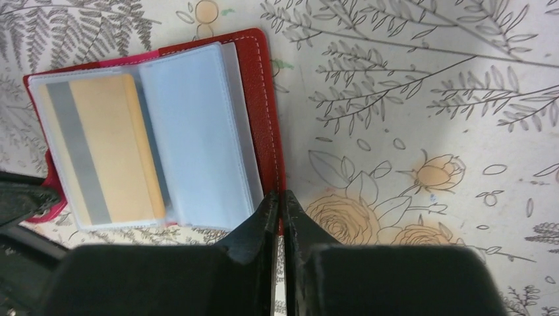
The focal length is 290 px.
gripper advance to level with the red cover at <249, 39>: 5 cm
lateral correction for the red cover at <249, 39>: left
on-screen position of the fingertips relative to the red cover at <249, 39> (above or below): below
